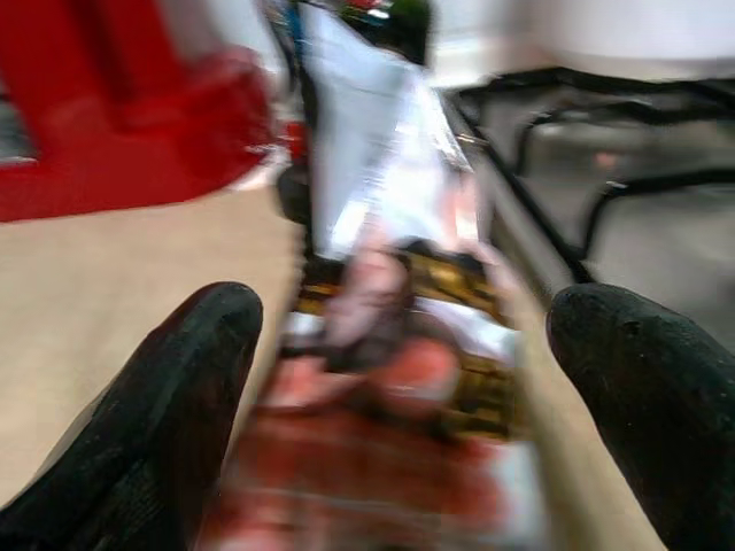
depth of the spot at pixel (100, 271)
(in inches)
10.0 inches

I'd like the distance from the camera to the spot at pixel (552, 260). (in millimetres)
204 millimetres

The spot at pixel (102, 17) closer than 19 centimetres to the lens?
no

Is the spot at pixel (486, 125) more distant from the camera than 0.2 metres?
yes

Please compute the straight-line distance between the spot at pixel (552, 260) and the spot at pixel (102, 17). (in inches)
11.3 inches

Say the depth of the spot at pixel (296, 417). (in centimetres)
11.5 centimetres

